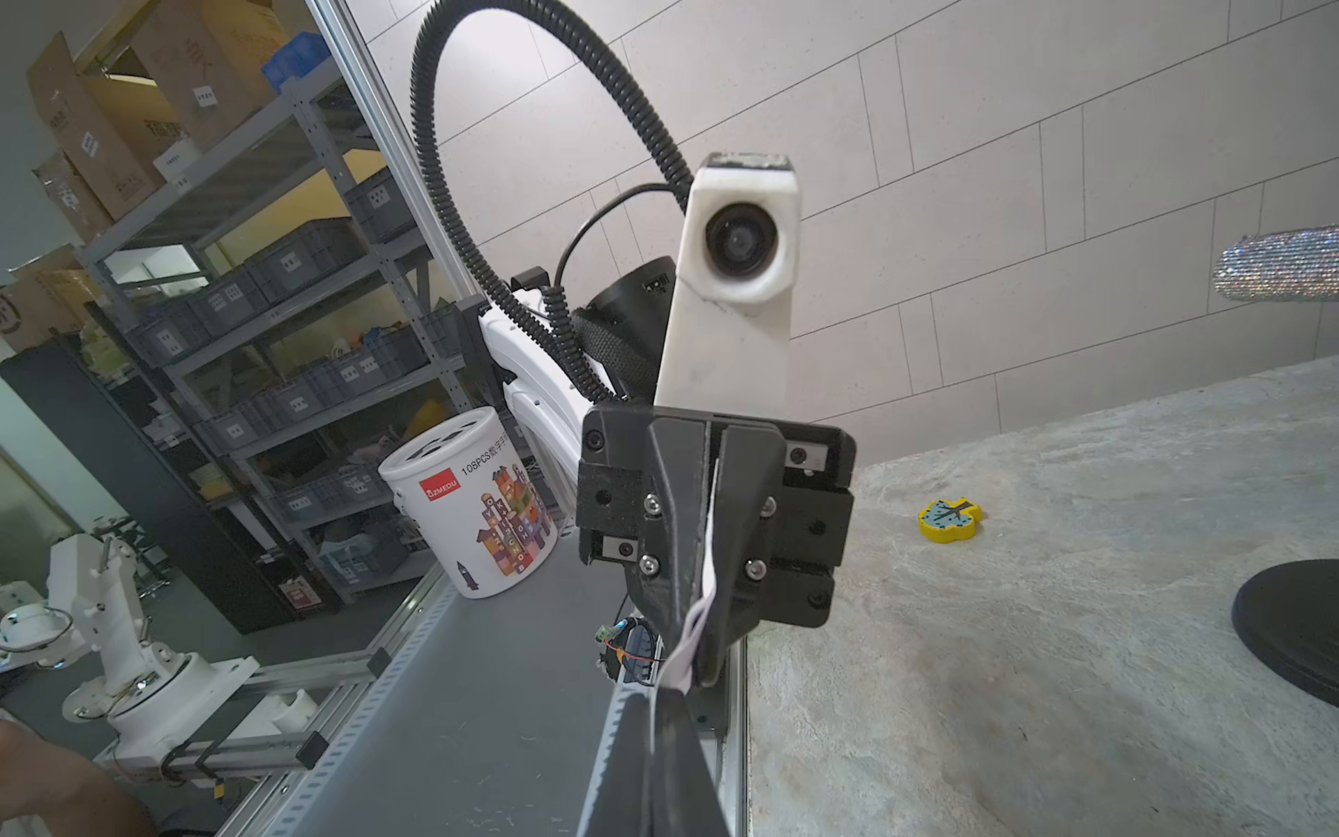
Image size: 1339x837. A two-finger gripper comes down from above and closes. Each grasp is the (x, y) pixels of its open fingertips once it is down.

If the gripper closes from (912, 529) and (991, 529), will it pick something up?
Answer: Yes

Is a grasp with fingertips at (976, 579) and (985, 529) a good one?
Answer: No

